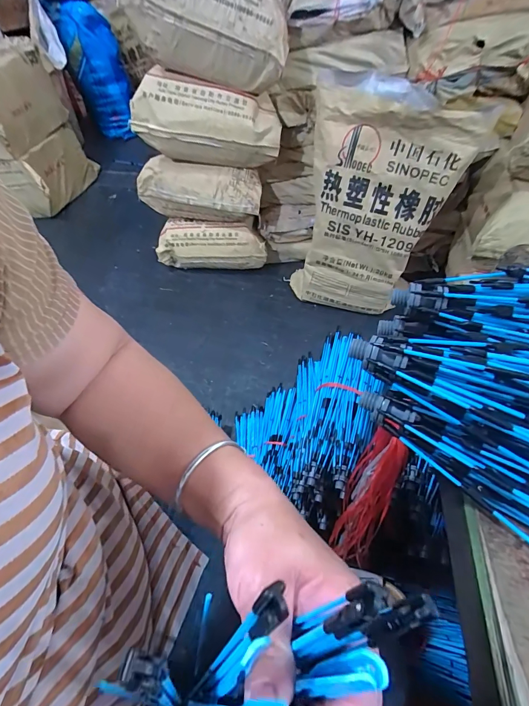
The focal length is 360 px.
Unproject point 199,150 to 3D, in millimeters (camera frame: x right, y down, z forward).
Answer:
(-249, -776, 1380)

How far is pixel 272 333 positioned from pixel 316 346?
20.7cm

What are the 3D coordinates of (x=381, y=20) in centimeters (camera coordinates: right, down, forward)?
(36.6, -104.2, 113.1)

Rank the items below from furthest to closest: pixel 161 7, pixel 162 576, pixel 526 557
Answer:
pixel 161 7
pixel 162 576
pixel 526 557

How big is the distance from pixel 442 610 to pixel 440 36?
1515 mm

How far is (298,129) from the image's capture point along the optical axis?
4.673 feet

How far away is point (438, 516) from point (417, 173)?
913mm

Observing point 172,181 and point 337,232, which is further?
point 172,181

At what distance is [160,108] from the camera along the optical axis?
135.0 cm

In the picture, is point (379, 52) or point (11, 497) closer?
point (11, 497)

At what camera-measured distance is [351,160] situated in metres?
1.10

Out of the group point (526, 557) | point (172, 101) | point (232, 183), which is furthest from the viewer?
point (232, 183)

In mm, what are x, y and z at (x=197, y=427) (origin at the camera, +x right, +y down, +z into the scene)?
(-47, 52, 252)

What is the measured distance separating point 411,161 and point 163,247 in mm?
1129

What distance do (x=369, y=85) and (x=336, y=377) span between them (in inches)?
39.90

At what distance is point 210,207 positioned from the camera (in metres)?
1.54

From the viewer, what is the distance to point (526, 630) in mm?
183

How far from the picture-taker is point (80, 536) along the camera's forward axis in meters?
0.24

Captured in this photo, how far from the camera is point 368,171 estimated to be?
3.600 feet

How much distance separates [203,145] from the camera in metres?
1.36

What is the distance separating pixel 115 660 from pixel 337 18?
64.09 inches

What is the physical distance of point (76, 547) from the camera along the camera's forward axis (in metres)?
0.24

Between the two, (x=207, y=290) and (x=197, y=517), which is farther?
(x=207, y=290)
